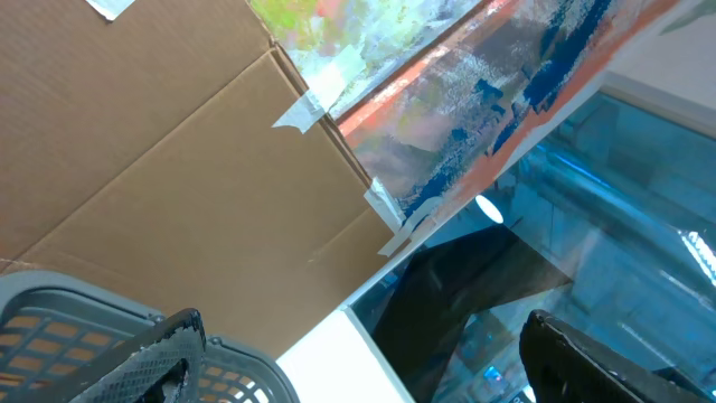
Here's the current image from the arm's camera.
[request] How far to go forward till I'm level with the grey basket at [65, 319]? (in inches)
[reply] 7.9 inches forward.
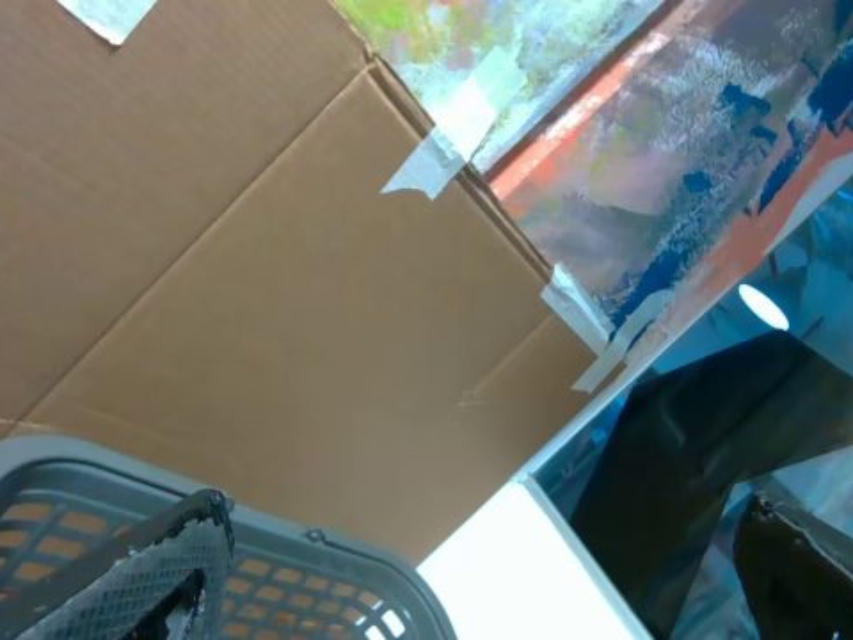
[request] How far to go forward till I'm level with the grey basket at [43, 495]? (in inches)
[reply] 7.8 inches forward.
